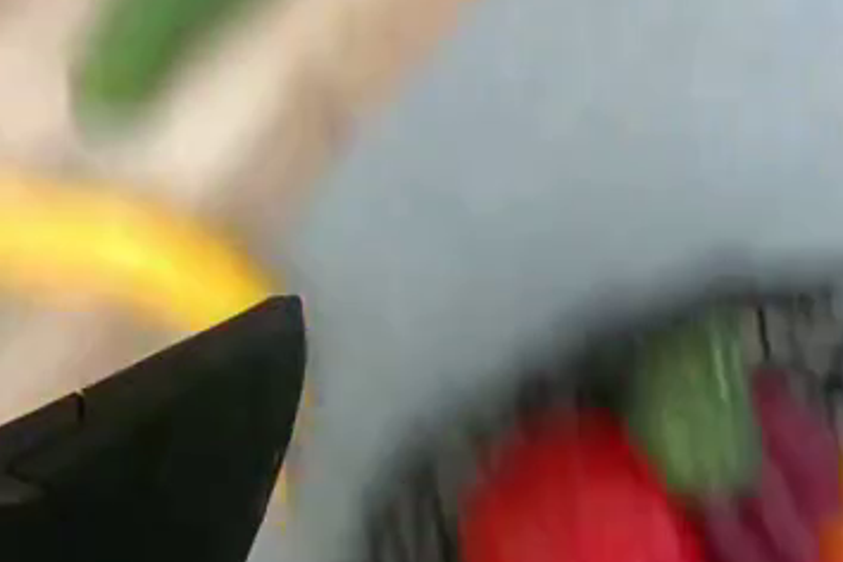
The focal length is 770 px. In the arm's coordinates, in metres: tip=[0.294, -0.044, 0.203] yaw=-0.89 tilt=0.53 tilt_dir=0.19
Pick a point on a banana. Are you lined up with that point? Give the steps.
Banana: pixel (15, 244)
Spot straight below the gripper: (407, 298)
Error right in the image ≈ -0.136 m
Error up in the image ≈ 0.019 m
Image right, in the arm's axes = (cos(yaw), sin(yaw)) = (cos(-0.89), sin(-0.89)) = (0.629, -0.777)
Image up, in the arm's axes = (-sin(yaw), cos(yaw)) = (0.777, 0.629)
Move = error right × image right + error up × image up = -0.136 × (0.629, -0.777) + 0.019 × (0.777, 0.629) = (-0.071, 0.118) m
New position = tip + move = (0.294, -0.044) + (-0.071, 0.118) = (0.223, 0.074) m
Length of the move = √((-0.071)² + 0.118²) = 0.138 m
Lined up (within 0.02 m)? 0.138 ≥ 0.02, so no
